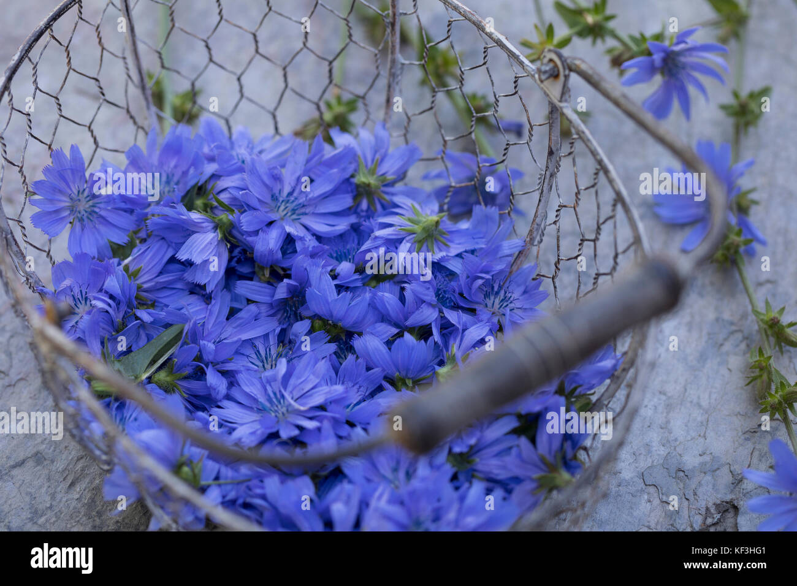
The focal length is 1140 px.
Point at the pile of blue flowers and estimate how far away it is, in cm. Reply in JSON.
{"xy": [305, 322], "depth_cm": 37.2}
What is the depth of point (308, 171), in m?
0.398
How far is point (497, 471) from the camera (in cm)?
33.4
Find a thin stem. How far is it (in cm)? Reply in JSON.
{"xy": [753, 304], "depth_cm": 43.1}
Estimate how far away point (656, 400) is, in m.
0.421
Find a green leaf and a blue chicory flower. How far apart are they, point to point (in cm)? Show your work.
Green leaf: pixel (150, 354), depth ≈ 35.5 cm
Blue chicory flower: pixel (675, 71), depth ≈ 42.2 cm
Gap in the image plane ≈ 20.7 cm
Depth gap = 42.2 - 35.5 = 6.7 cm
Total distance = √(gap in the image plane² + depth gap²) = √(20.7² + 6.7²) = 21.8 cm
